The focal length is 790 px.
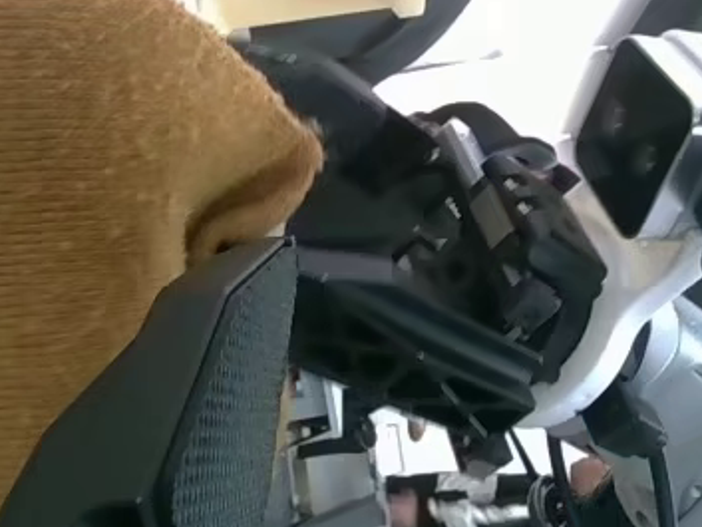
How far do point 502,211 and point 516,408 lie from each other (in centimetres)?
4.9

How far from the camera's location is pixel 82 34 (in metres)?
0.10

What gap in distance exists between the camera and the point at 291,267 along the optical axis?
0.10m

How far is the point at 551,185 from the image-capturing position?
20.8 cm

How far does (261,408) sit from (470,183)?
0.415ft

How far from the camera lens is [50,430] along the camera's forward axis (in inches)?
2.73

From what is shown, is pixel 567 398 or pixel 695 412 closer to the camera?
pixel 567 398

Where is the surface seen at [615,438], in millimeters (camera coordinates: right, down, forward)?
(77, 51, 227)

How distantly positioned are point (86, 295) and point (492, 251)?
0.12 metres

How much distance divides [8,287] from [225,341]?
3.9 cm

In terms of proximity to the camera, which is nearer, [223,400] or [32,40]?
[223,400]

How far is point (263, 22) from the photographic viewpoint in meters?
0.36

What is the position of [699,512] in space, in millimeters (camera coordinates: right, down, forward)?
(114, 82, 253)

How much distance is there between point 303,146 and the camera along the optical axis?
13.0 centimetres

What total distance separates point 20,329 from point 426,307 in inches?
3.11

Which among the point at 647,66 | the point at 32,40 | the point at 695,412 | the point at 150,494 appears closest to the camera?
the point at 150,494

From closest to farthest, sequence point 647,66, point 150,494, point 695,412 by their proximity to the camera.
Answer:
point 150,494, point 647,66, point 695,412

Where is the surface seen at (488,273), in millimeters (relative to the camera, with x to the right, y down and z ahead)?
(35, 3, 197)

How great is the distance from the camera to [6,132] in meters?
0.10

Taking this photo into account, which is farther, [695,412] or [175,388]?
[695,412]

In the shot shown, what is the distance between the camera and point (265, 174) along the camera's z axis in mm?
126

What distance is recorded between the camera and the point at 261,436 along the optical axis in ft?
0.29

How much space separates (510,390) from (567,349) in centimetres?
3.9
